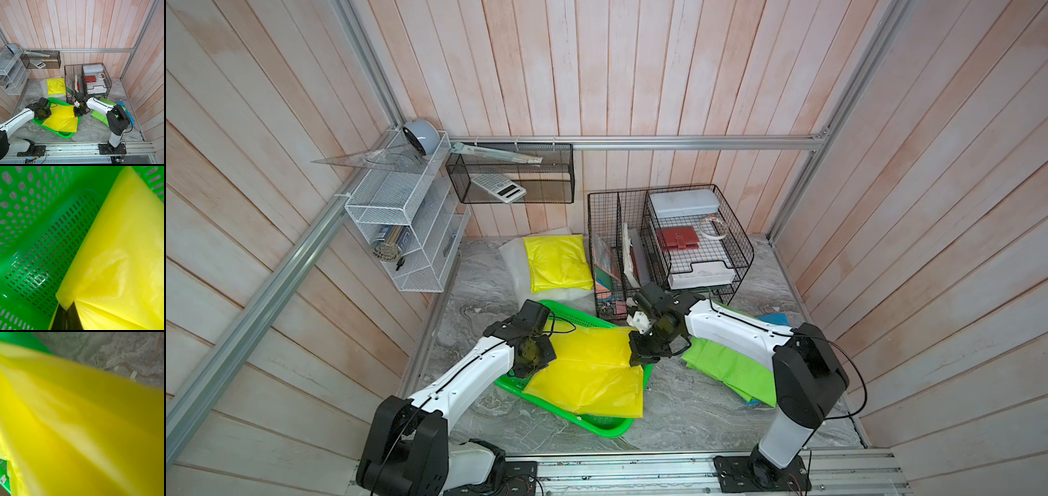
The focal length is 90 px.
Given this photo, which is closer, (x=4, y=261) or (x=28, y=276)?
(x=4, y=261)

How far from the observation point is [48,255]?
17.0cm

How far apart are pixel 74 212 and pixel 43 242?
7.7cm

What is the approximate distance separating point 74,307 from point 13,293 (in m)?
0.156

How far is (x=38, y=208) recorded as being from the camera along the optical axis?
0.126 metres

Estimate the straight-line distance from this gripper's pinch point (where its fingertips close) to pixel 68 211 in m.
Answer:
0.130

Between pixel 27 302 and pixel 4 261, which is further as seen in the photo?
pixel 27 302

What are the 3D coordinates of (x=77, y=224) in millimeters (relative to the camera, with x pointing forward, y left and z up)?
(174, 9, 41)

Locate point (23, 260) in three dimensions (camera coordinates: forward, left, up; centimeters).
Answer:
(15.6, 10.9, -2.1)

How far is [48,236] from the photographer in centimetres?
16.2

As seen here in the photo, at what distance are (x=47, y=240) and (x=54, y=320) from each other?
0.413 feet

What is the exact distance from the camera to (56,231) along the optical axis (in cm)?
16.4

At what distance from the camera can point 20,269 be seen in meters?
0.157

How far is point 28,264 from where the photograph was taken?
16.1 centimetres

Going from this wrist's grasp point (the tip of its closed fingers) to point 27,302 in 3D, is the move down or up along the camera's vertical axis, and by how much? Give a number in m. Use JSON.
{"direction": "down", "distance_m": 0.054}

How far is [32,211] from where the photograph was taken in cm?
12.1

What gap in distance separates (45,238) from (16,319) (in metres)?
0.148

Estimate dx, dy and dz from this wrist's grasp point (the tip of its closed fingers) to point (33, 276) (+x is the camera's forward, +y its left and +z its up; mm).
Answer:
(76, 82, -2)

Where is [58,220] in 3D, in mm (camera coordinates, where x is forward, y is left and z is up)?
(160, 42, 45)

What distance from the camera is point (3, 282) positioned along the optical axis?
14.9 centimetres

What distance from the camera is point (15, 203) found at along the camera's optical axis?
0.307 ft

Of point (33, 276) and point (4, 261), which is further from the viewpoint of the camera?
point (33, 276)

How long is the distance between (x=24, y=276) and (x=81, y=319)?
133mm

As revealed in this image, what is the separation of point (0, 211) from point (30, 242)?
0.241 feet
